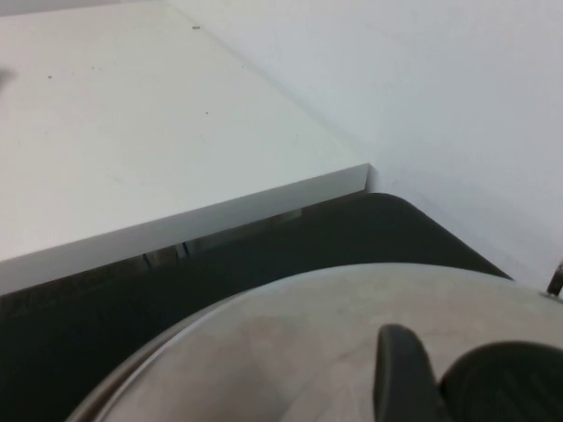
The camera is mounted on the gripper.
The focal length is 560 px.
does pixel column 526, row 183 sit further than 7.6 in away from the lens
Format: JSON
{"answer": true}

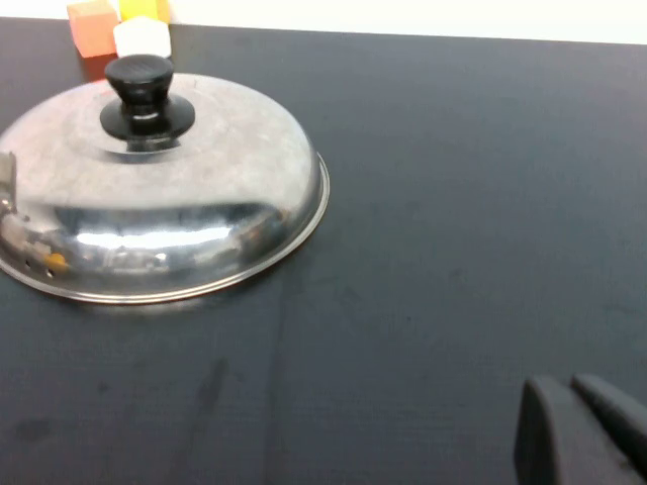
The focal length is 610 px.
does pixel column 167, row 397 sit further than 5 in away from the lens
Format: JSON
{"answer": true}

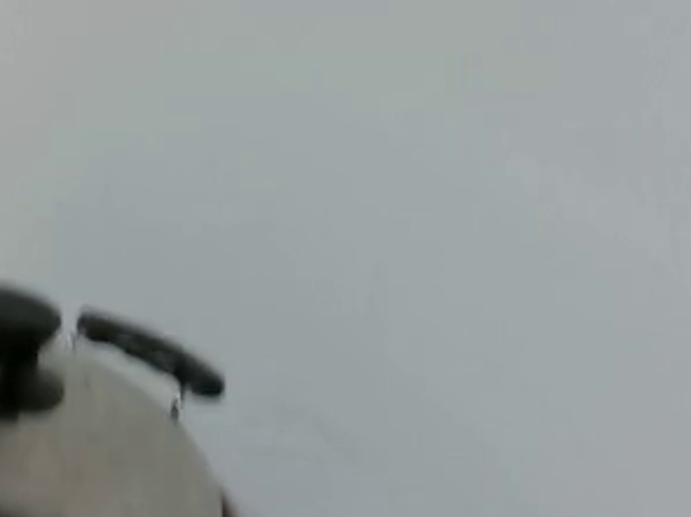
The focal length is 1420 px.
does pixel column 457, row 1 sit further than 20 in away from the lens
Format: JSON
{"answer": true}

